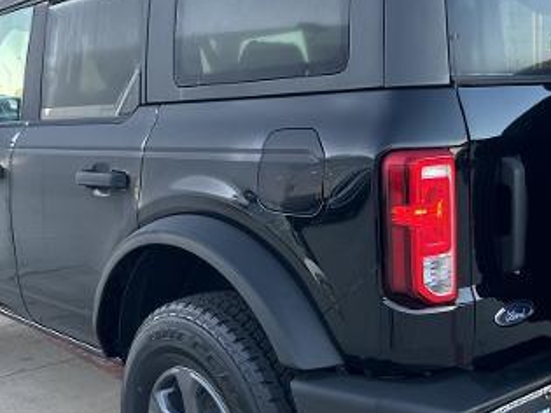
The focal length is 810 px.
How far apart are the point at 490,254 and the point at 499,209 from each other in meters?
0.12

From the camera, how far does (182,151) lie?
8.14 feet

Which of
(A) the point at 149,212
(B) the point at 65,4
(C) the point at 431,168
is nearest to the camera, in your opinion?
(C) the point at 431,168

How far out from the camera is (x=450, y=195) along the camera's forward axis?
74.6 inches

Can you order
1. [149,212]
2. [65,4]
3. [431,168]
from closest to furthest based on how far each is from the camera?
[431,168] < [149,212] < [65,4]

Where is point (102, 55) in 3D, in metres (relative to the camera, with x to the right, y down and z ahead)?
(-0.64, -0.56, 3.08)

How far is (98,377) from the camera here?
4442 millimetres

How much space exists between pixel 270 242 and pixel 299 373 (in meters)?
0.36

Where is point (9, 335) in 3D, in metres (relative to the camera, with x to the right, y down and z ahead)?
(-1.71, 0.83, 5.39)

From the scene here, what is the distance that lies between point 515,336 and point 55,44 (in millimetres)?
2224

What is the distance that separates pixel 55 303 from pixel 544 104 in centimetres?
210

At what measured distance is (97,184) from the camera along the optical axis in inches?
111

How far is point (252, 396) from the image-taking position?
211cm

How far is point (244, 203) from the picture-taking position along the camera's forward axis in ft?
7.32

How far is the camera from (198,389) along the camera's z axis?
2.37m

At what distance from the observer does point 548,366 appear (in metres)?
2.06

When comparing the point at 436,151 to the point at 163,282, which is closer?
the point at 436,151

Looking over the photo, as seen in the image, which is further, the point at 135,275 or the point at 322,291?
the point at 135,275

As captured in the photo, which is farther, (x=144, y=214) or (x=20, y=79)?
(x=20, y=79)

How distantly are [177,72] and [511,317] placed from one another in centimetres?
132

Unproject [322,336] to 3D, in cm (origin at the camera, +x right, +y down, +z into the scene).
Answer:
(12, 33, 206)

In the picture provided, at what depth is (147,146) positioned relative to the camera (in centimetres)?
265

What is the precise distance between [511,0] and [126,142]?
132 centimetres
